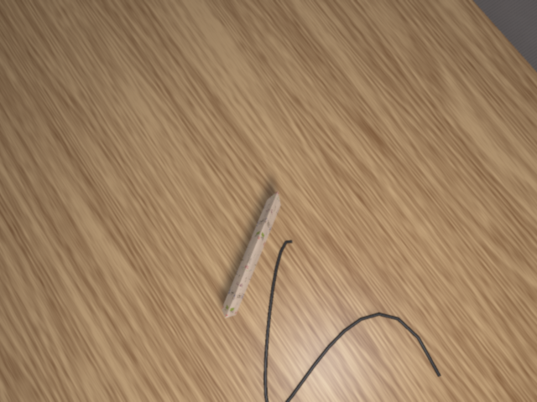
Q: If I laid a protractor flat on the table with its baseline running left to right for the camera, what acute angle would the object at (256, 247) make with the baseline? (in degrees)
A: 68
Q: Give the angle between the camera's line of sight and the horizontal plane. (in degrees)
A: 77
